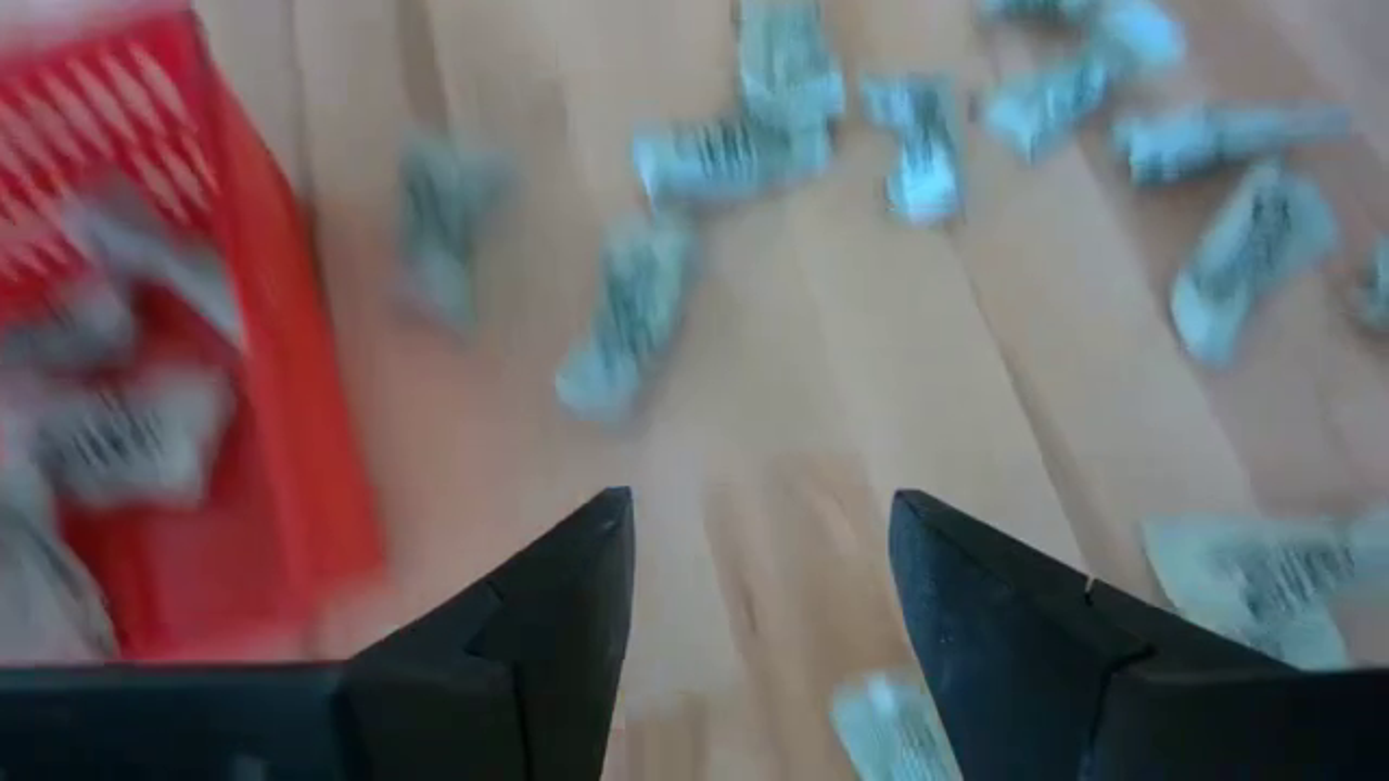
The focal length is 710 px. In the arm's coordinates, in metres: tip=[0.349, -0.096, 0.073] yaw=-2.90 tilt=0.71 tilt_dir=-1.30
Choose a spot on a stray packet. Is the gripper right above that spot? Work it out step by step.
Stray packet: pixel (1270, 235)
Spot straight below the gripper: (749, 574)
Error right in the picture ≈ 0.137 m
Error up in the picture ≈ 0.083 m
Picture right, in the arm's axes = (cos(yaw), sin(yaw)) = (cos(-2.90), sin(-2.90)) = (-0.971, -0.239)
Picture up, in the arm's axes = (-sin(yaw), cos(yaw)) = (0.239, -0.971)
Move = error right × picture right + error up × picture up = 0.137 × (-0.971, -0.239) + 0.083 × (0.239, -0.971) = (-0.113, -0.113) m
New position = tip + move = (0.349, -0.096) + (-0.113, -0.113) = (0.236, -0.209) m
Length of the move = √((-0.113)² + (-0.113)²) = 0.160 m
Lined up (within 0.02 m)? 0.160 ≥ 0.02, so no
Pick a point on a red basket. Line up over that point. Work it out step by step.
Red basket: pixel (220, 573)
Spot straight below the gripper: (749, 574)
Error right in the picture ≈ -0.132 m
Error up in the picture ≈ 0.001 m
Picture right, in the arm's axes = (cos(yaw), sin(yaw)) = (cos(-2.90), sin(-2.90)) = (-0.971, -0.239)
Picture up, in the arm's axes = (-sin(yaw), cos(yaw)) = (0.239, -0.971)
Move = error right × picture right + error up × picture up = -0.132 × (-0.971, -0.239) + 0.001 × (0.239, -0.971) = (0.128, 0.031) m
New position = tip + move = (0.349, -0.096) + (0.128, 0.031) = (0.477, -0.065) m
Length of the move = √(0.128² + 0.031²) = 0.132 m
Lined up before moving (within 0.02 m)? 0.132 ≥ 0.02, so no
